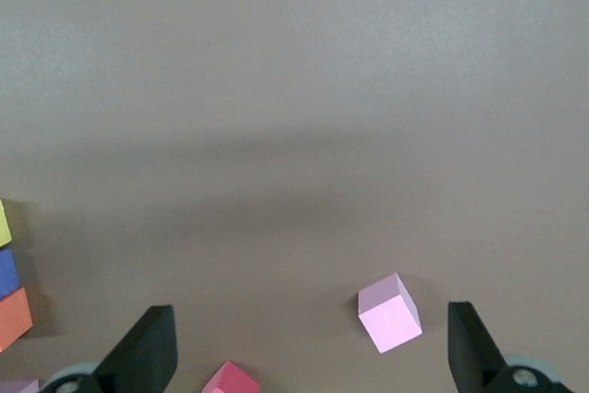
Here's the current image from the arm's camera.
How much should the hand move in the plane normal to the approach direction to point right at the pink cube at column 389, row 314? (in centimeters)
right: 7.1; down: 20.2
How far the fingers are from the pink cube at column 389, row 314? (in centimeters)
44.5
